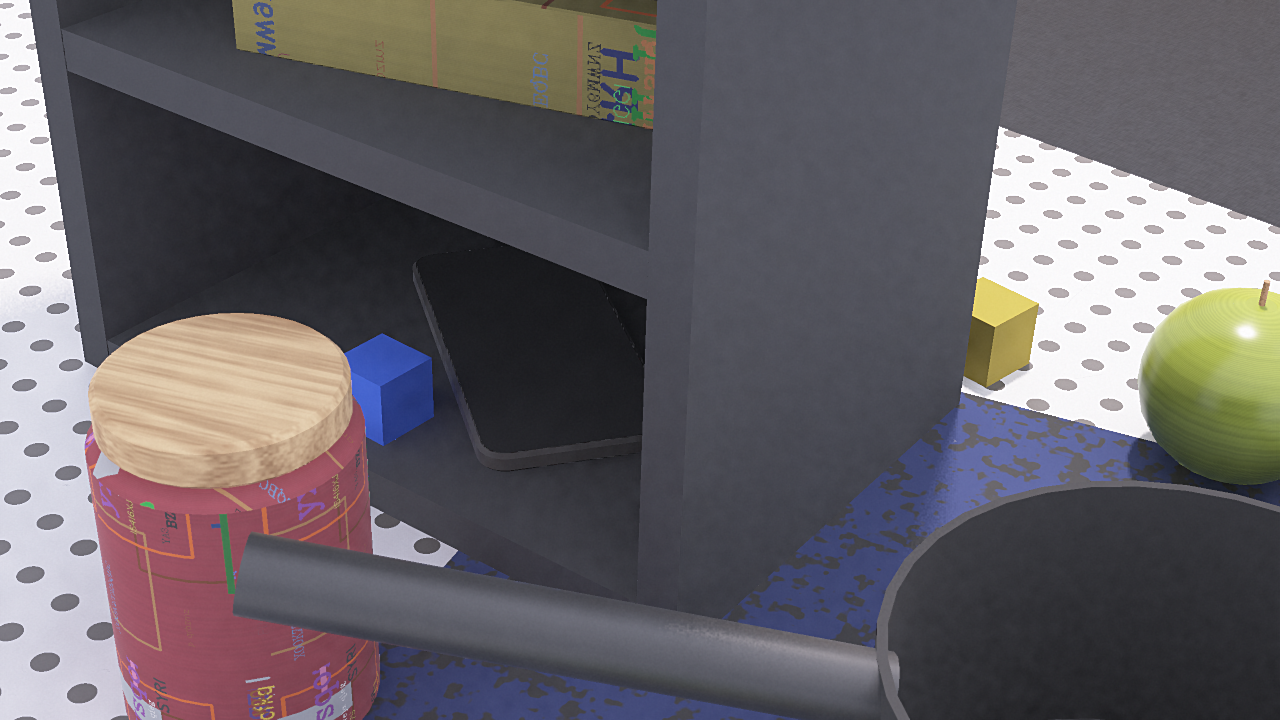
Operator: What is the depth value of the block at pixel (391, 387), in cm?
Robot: 68.9
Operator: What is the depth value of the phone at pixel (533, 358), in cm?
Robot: 73.8
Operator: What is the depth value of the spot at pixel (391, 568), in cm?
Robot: 47.4
